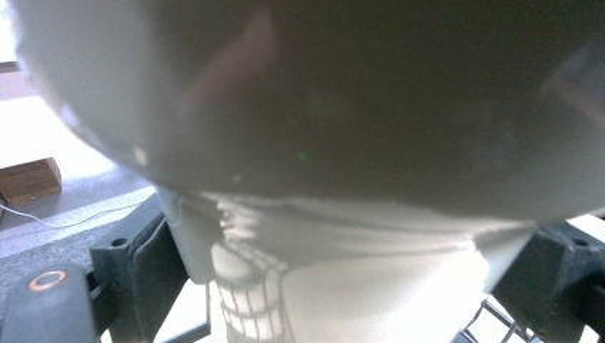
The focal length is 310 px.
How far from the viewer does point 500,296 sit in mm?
79

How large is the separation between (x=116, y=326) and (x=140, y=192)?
5.610 ft

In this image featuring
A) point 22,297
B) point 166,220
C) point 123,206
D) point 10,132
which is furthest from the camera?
point 123,206

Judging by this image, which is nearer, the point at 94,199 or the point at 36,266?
the point at 36,266

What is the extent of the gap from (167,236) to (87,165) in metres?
2.12

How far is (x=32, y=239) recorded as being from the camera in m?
1.29

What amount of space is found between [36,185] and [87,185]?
21.0 cm

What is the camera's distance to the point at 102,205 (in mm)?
1491

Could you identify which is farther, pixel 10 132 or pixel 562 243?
pixel 10 132

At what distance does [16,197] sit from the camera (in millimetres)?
1485

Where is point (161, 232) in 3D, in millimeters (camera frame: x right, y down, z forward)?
(-34, 14, 74)

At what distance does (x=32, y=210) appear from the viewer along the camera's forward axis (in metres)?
1.45

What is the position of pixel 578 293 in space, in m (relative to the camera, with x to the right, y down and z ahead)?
(0.059, 0.026, 0.066)

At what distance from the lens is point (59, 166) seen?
1782 mm

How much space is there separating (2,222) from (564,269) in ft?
6.37

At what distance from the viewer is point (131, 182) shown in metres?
1.66

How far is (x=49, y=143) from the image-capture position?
121.0 centimetres

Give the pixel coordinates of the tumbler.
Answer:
(321, 143)
